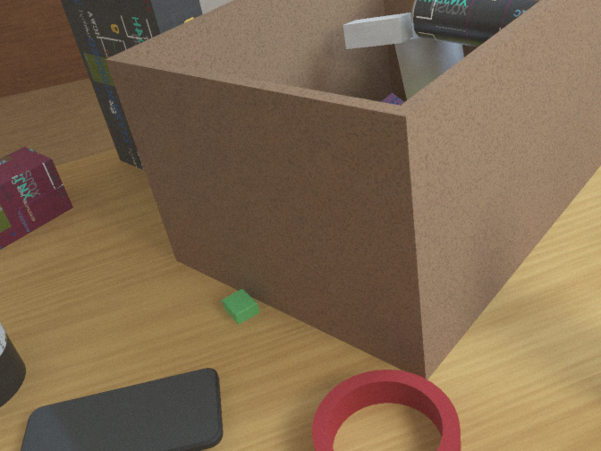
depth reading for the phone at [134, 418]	0.481 meters
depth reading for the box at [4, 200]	0.719 meters
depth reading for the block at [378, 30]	0.660 meters
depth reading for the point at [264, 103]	0.426 meters
